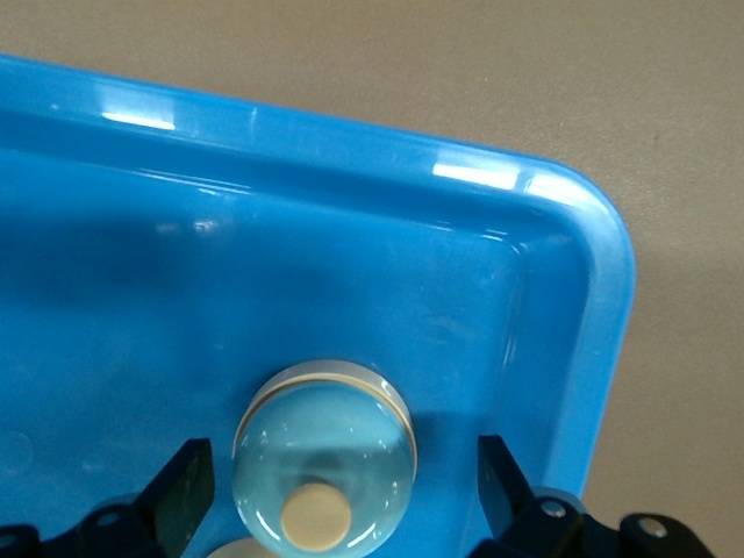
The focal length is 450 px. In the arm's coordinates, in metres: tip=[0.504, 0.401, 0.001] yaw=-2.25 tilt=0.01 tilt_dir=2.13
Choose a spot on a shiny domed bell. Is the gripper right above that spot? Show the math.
Shiny domed bell: at (326, 448)
Going straight down, the gripper lands at: (345, 444)
Offset right in the picture ≈ -0.003 m
Offset up in the picture ≈ 0.015 m
Picture right, in the arm's axes = (cos(yaw), sin(yaw)) = (cos(-2.25), sin(-2.25)) = (-0.628, -0.778)
Picture up, in the arm's axes = (-sin(yaw), cos(yaw)) = (0.778, -0.628)
Move = offset right × picture right + offset up × picture up = -0.003 × (-0.628, -0.778) + 0.015 × (0.778, -0.628) = (0.014, -0.007) m
Goal = tip + move = (0.504, 0.401) + (0.014, -0.007) = (0.518, 0.394) m
Length of the move = √(0.014² + (-0.007)²) = 0.016 m
Lined up (within 0.02 m)? 0.016 < 0.02, so yes
